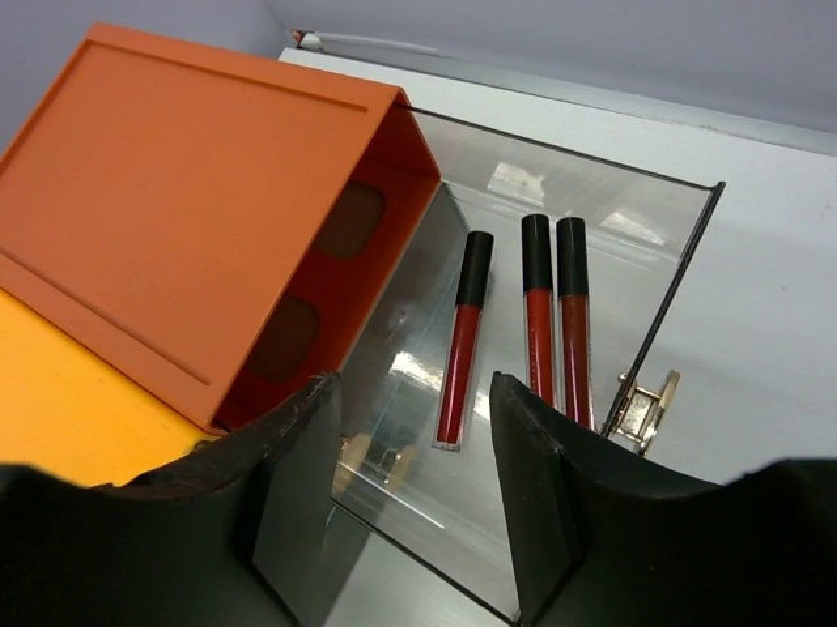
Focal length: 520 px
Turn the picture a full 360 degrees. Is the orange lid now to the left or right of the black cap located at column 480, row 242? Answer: left
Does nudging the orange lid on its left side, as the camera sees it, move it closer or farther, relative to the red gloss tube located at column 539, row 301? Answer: closer
